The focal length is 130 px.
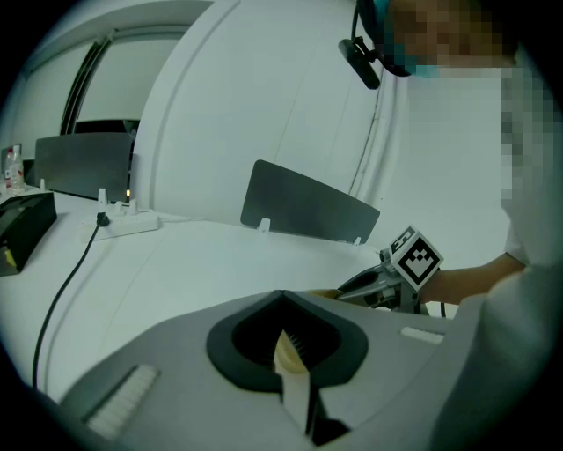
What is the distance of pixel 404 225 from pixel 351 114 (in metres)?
0.78

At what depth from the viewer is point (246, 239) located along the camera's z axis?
424 millimetres

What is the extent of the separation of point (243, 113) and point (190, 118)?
20.3cm

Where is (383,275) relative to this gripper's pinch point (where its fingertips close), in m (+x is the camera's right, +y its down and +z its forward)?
(0.174, 0.038, 0.087)

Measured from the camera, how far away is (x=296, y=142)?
53.9cm

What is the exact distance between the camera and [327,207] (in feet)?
1.89

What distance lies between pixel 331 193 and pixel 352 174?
0.32 metres

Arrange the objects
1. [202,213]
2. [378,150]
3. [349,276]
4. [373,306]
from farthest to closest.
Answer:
[378,150]
[202,213]
[349,276]
[373,306]

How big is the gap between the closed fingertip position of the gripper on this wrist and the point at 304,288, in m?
0.21

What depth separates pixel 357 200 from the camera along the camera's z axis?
62.1 cm

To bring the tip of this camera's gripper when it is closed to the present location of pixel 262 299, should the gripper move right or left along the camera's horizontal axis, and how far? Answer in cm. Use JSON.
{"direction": "left", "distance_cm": 2.1}

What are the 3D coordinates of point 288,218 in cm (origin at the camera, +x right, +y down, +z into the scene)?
(2.6, -2.6, 53.2)

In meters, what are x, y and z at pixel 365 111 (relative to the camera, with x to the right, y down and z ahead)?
(0.513, -0.694, 0.585)

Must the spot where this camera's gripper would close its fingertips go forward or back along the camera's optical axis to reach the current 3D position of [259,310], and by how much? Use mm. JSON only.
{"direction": "back", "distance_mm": 40}

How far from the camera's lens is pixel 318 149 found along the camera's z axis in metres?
0.59

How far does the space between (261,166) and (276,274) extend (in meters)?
0.34

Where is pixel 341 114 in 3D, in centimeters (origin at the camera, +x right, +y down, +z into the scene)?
(31.9, -58.8, 55.0)

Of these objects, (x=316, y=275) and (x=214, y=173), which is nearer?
(x=316, y=275)

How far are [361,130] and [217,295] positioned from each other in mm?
994

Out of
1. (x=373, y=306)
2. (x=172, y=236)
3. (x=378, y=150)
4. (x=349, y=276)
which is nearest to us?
(x=373, y=306)

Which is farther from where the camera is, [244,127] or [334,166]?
[334,166]

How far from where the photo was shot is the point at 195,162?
0.43 metres

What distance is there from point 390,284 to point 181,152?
0.70 metres

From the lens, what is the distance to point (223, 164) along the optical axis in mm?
472

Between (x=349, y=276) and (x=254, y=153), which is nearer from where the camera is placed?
(x=349, y=276)

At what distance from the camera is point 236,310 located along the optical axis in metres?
0.07

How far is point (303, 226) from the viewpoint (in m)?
0.58
